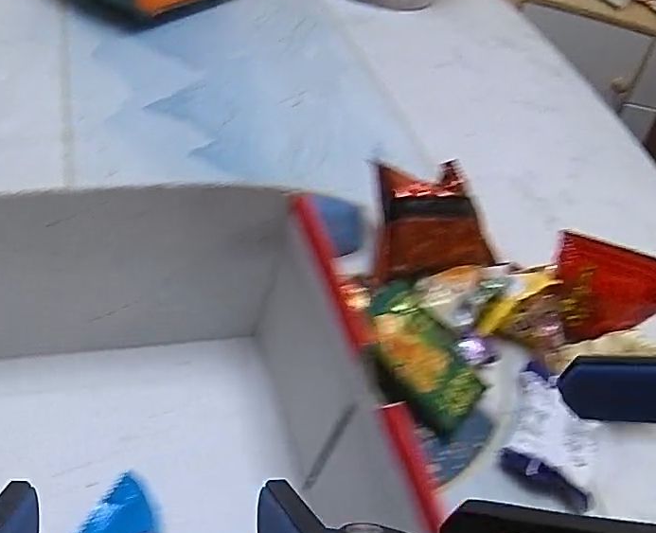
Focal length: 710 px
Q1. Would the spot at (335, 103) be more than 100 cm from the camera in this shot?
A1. Nope

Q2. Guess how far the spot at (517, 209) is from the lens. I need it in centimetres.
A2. Approx. 57.5 cm

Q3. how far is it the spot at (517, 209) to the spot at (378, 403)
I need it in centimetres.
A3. Approx. 35.2 cm

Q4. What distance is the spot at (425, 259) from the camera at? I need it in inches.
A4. Approx. 18.1 in

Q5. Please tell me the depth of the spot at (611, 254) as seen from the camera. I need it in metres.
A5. Approx. 0.432 m

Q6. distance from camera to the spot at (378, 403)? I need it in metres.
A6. Approx. 0.267 m

